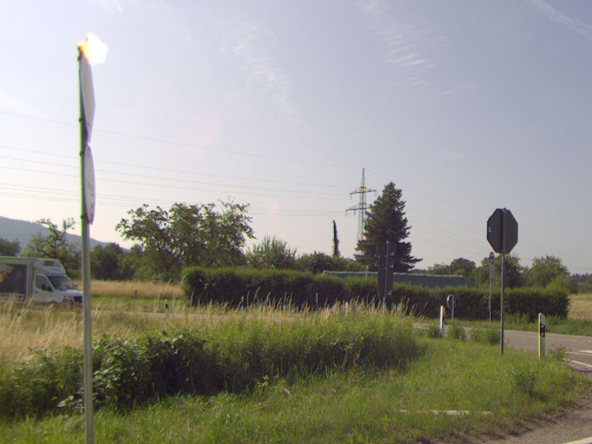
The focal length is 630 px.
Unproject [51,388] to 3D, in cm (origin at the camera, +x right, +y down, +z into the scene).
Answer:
(-268, 177, 699)

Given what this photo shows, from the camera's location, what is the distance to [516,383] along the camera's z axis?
804 cm

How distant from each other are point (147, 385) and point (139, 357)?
0.41 metres

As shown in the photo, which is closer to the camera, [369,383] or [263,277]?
[369,383]

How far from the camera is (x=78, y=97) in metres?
5.20

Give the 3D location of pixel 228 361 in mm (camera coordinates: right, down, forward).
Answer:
(-852, 1713, 7933)

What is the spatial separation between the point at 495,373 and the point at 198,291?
106 feet

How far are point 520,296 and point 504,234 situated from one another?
18461 millimetres

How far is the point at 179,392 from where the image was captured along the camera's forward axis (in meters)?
7.64

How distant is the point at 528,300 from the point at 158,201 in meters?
37.5

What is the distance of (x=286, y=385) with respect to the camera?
7.62 meters

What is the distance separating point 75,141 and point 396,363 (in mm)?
6829

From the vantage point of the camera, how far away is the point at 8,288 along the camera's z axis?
3501cm

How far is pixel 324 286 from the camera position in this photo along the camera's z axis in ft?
118

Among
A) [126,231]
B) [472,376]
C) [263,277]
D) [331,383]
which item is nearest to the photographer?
[331,383]

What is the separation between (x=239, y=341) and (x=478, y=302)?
1006 inches

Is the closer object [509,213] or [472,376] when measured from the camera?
[472,376]

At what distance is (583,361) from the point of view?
501 inches

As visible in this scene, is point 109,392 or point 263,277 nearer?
point 109,392

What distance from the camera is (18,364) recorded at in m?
7.20

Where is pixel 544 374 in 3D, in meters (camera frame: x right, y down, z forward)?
(3.88, 2.28, 9.32)

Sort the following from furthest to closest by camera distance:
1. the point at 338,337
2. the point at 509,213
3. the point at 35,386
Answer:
the point at 509,213 > the point at 338,337 > the point at 35,386

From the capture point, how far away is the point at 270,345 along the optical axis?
856 centimetres
